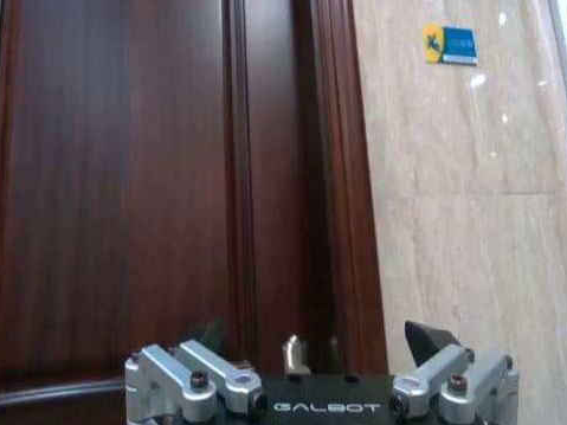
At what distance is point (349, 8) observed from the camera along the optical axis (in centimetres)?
71.5

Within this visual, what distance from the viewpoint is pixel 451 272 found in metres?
0.677

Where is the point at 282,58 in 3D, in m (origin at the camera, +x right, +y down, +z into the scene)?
(0.001, -0.241, 0.790)

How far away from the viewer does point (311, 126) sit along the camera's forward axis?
73.3cm

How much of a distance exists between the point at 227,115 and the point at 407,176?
35.3 cm

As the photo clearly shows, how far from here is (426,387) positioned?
0.127 m

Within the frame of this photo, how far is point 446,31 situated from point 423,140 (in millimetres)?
202

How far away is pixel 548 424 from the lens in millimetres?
664

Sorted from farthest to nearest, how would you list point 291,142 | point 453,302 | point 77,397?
point 291,142 > point 453,302 > point 77,397

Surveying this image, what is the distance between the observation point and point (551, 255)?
2.390 feet

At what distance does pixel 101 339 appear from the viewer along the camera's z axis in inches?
24.93

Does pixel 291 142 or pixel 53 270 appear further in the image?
pixel 291 142

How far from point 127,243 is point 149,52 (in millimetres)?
281

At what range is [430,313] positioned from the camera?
65.5 cm

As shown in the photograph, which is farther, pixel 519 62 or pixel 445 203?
pixel 519 62

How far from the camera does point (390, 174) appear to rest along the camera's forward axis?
68.7 cm

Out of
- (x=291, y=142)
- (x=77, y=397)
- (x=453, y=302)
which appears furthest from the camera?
(x=291, y=142)

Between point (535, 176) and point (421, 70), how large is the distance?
28.5cm

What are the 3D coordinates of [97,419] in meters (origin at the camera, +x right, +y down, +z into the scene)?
(-0.288, 0.242, 0.611)

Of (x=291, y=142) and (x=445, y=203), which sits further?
(x=291, y=142)

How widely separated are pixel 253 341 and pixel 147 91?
400 millimetres

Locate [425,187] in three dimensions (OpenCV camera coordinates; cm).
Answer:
(26.5, -3.5, 69.7)

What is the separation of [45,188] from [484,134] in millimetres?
815
